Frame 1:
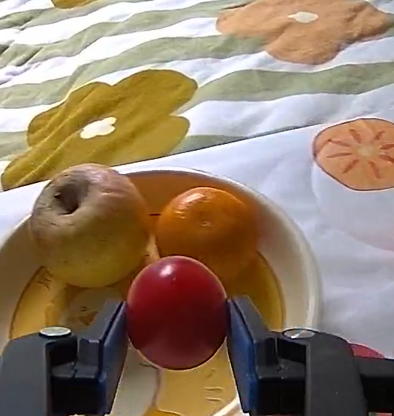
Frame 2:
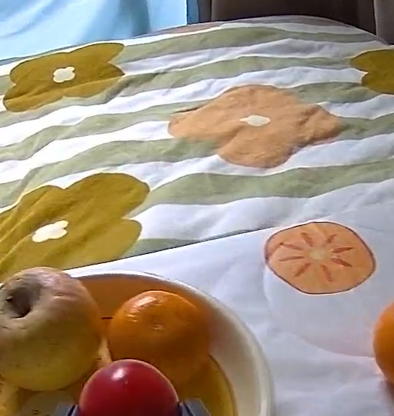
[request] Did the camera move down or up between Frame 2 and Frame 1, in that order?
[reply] Down
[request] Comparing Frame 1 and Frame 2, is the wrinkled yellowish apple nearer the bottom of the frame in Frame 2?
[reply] Yes
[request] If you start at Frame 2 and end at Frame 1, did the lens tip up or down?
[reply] Down
